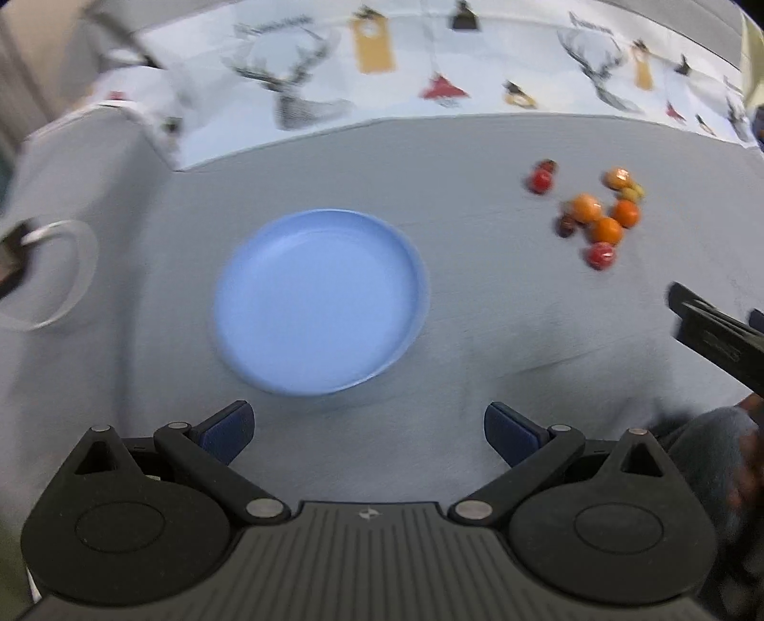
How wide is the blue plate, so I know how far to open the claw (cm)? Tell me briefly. In reality, the blue plate is 20.5 centimetres wide.
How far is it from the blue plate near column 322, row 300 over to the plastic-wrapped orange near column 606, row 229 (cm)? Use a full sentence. The actual distance between the blue plate near column 322, row 300 and the plastic-wrapped orange near column 606, row 229 is close to 33.0 centimetres.
